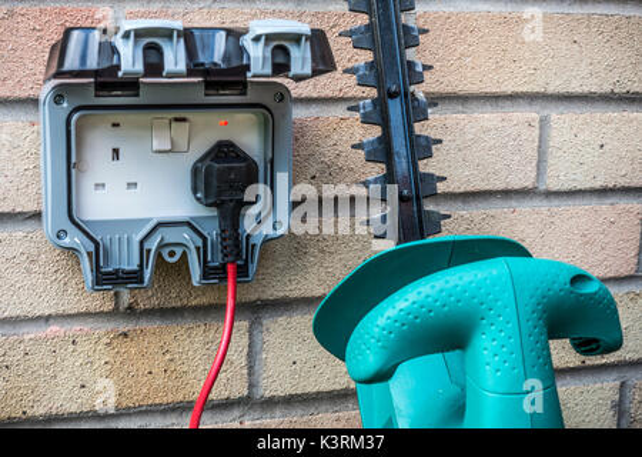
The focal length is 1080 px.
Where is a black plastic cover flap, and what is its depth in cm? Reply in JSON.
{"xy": [199, 56], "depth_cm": 73.5}
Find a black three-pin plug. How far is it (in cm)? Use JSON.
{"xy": [224, 190], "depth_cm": 80.4}
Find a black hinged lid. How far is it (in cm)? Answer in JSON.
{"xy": [190, 52], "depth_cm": 73.4}
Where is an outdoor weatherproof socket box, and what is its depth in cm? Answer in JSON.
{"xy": [163, 137], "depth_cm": 80.9}
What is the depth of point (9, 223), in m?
0.852
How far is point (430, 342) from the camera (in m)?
0.700
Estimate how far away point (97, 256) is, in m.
0.807
